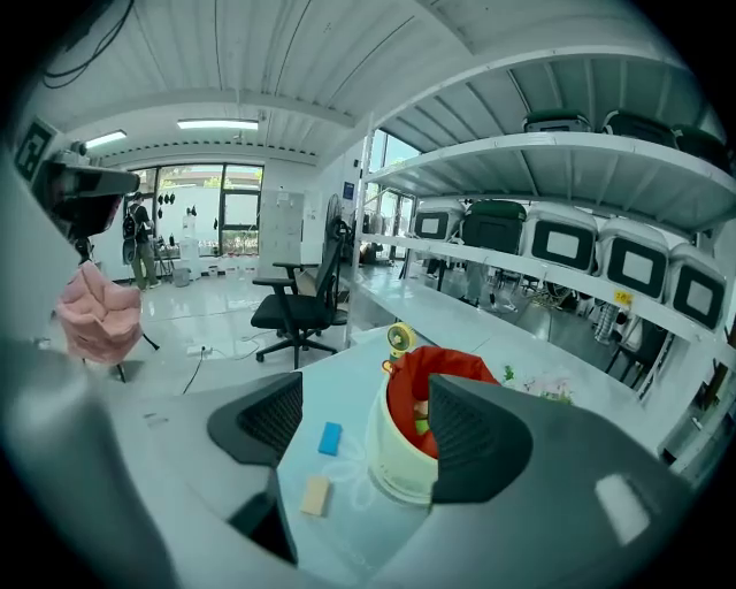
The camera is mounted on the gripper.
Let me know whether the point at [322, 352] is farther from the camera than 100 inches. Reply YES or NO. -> NO.
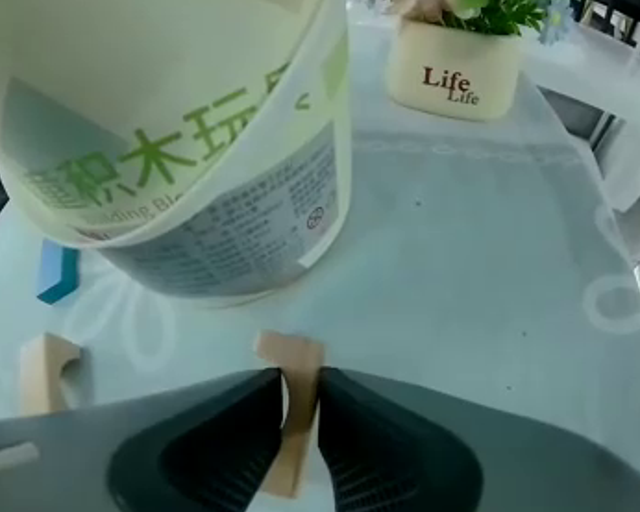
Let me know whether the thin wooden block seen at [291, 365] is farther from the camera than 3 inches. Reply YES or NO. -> YES.
